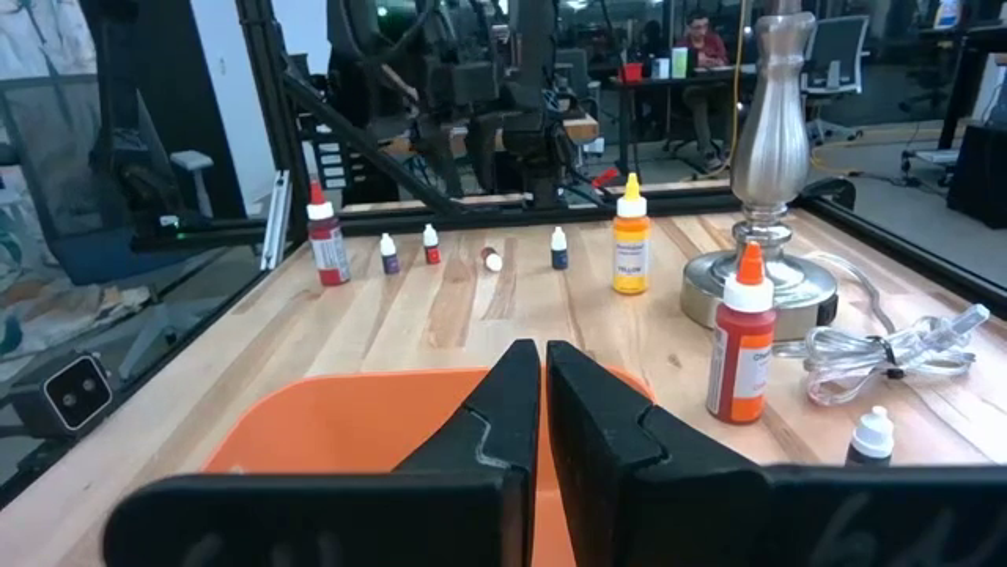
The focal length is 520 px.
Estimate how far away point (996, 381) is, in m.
0.352
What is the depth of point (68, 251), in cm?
177.2
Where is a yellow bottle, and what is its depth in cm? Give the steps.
Position in the image: (631, 226)
Edges: (631, 174), (631, 293)
Apparent size = 293 - 174 = 119 px
Physical size: about 11.8 cm
Distance = focal length * physical size / apparent size = 520 * 11.8 / 119 = 51.6 cm
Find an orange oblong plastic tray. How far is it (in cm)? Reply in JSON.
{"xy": [317, 430], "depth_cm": 27.9}
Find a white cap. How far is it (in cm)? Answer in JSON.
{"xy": [872, 441], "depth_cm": 26.9}
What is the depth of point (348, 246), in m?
0.738
